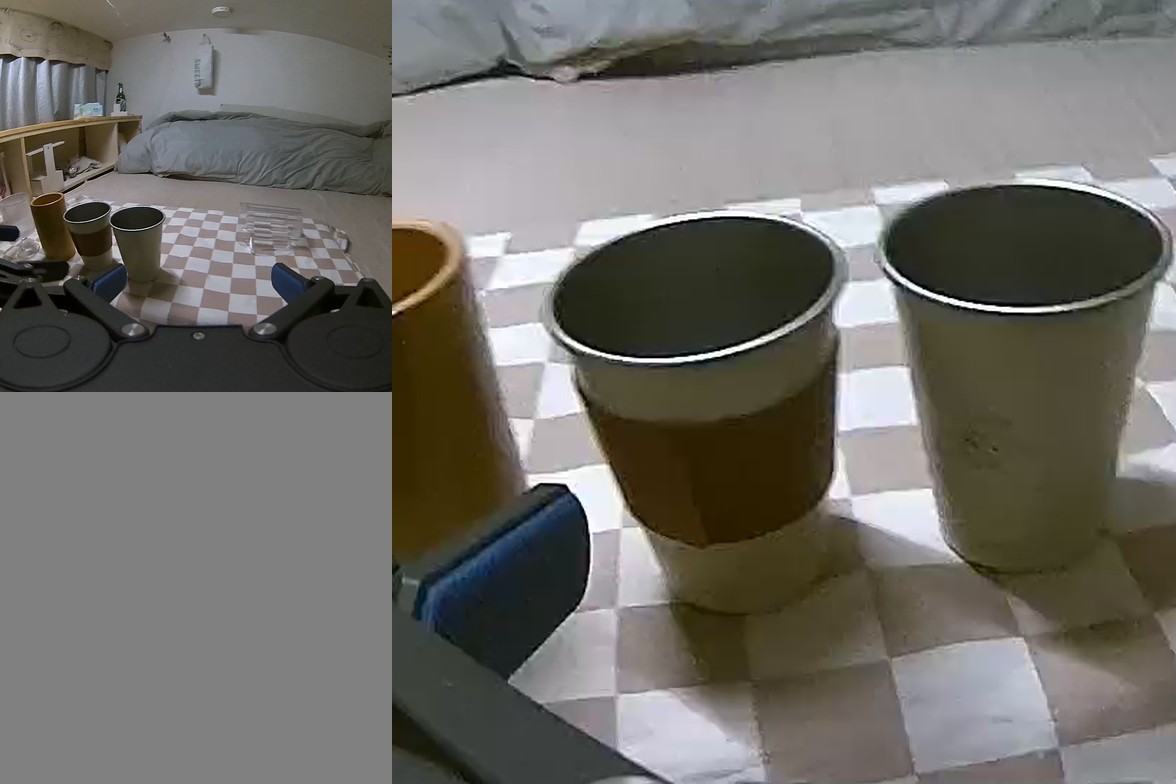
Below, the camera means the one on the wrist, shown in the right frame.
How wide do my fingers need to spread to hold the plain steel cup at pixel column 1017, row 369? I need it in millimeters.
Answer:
67 millimeters
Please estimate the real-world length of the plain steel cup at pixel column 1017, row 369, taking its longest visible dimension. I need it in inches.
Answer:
4.9 inches
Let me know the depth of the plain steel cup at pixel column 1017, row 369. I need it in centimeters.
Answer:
28.4 centimeters
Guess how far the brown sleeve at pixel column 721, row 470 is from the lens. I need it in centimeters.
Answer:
27.8 centimeters
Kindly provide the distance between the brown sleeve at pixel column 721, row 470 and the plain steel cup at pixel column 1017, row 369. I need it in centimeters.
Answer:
8.4 centimeters
